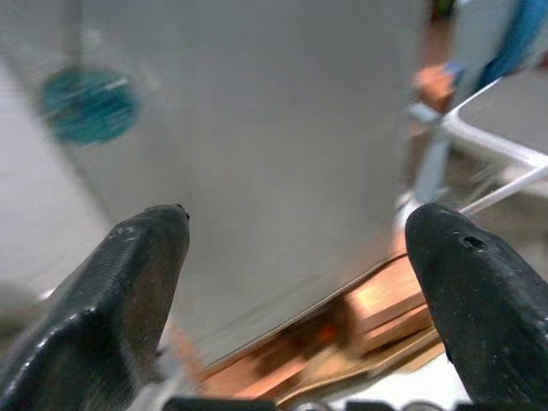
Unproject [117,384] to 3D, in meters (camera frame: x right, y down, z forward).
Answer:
(-0.030, 0.034, 0.064)

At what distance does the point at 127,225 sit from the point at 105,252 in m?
0.01

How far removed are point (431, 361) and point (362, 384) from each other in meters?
0.18

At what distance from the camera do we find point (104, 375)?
0.198 ft

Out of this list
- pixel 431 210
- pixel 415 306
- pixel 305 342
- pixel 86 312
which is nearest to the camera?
pixel 86 312

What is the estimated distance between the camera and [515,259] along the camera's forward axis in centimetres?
6.8

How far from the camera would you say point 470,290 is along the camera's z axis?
0.07 meters

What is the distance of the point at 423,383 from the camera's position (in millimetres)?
805

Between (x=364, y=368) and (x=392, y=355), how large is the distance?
0.07 meters

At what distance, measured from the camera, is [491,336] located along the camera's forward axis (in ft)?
0.21

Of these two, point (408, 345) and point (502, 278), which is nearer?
point (502, 278)

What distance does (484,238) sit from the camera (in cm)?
7.4

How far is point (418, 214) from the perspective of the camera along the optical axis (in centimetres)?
10.0

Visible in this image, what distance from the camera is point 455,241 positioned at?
0.08 meters

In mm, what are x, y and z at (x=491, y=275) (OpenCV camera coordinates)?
(42, 13, 66)

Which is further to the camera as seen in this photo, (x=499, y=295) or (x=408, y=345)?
(x=408, y=345)

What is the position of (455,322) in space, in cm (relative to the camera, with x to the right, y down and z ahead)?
(4.1, 2.6, 7.7)

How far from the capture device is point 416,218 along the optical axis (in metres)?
0.10

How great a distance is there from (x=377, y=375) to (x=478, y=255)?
3.011 ft

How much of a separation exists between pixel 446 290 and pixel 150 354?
70mm

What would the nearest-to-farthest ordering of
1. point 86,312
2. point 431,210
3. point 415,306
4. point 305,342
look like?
point 86,312 < point 431,210 < point 415,306 < point 305,342
